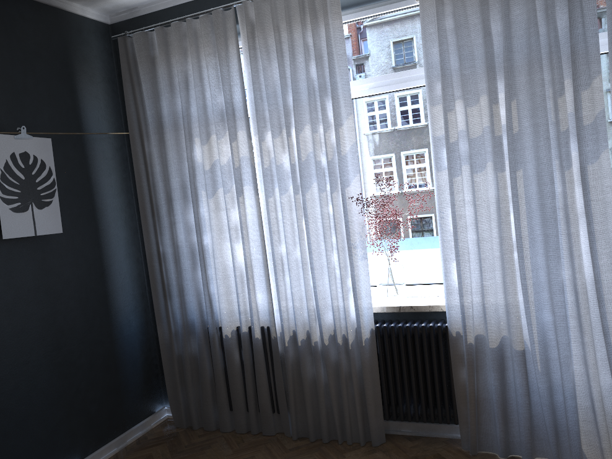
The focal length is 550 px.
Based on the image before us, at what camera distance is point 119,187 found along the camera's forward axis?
3965 mm

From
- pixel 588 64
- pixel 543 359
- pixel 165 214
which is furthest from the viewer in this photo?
pixel 165 214

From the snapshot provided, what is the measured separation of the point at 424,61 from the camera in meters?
3.01

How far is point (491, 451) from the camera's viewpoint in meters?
3.09

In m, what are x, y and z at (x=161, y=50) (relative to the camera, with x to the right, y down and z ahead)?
(-0.95, -1.18, 3.64)

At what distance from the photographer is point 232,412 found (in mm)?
3796

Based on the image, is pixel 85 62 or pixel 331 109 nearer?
pixel 331 109

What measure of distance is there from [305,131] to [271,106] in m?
0.26

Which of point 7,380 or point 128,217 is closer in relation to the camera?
point 7,380

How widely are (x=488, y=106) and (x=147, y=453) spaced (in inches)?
118

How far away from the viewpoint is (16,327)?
123 inches

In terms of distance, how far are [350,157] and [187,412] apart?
2.19 m

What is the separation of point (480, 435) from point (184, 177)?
2.45m

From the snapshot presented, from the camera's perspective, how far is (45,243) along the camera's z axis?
3.34 metres

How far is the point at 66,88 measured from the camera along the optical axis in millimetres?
3593

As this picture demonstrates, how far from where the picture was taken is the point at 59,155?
3491 millimetres

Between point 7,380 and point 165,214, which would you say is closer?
point 7,380

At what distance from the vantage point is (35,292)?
325 cm

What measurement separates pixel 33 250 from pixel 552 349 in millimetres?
2986

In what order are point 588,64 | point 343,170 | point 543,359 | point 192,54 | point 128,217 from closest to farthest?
1. point 588,64
2. point 543,359
3. point 343,170
4. point 192,54
5. point 128,217

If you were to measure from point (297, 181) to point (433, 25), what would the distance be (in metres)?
1.15

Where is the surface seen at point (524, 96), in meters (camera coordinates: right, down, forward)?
(1.13, -0.68, 2.83)

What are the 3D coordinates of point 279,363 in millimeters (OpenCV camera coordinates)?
(-174, 865, 3537)
